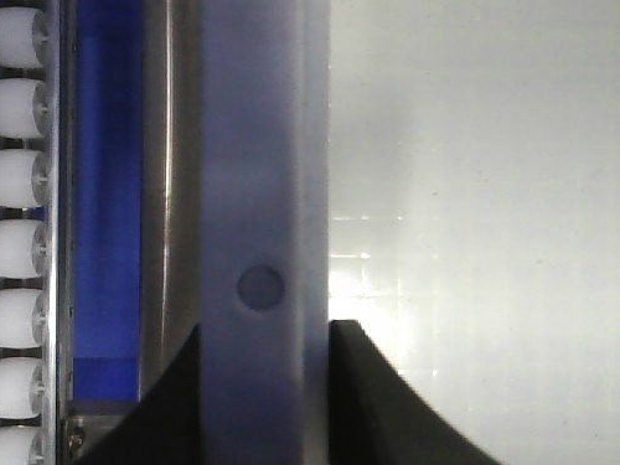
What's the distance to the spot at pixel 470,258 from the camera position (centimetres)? It's 29.4cm away.
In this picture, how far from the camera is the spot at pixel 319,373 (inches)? Roughly 4.1in.
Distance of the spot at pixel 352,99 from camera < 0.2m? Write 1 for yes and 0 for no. 0
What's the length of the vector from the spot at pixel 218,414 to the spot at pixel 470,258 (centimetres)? Close to 22.7cm.
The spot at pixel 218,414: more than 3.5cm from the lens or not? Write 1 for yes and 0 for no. 1
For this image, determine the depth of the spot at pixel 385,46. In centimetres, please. Roughly 28.5cm from the viewpoint.
